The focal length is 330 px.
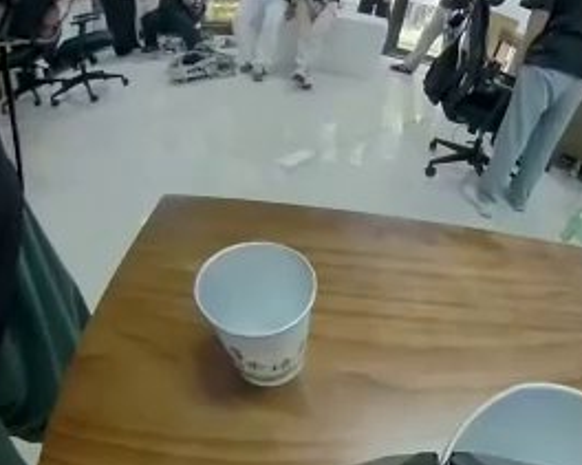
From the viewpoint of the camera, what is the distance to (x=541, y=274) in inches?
12.83

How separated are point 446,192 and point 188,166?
1508 millimetres

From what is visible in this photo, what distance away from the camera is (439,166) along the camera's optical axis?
2.08 metres

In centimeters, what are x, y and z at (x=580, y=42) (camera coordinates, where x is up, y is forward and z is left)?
(92.0, 100.2, -113.3)

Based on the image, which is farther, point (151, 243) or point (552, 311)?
point (151, 243)

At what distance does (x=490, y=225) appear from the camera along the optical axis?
1.60 meters

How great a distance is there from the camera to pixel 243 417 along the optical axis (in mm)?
233

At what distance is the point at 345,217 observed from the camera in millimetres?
408

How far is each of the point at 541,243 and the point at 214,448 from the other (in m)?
0.45

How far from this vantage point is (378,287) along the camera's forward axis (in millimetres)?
321

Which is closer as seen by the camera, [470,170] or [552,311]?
[552,311]

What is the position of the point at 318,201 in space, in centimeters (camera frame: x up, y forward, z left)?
(15.9, 176.1, -13.6)

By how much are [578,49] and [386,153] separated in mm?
1327

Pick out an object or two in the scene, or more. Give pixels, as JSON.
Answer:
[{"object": "white paper cup", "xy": [545, 426]}]

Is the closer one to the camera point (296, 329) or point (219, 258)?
point (296, 329)

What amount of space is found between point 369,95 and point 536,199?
6.022 ft

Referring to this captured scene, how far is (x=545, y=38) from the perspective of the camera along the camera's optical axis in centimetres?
110.4

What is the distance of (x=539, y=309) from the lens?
284 millimetres
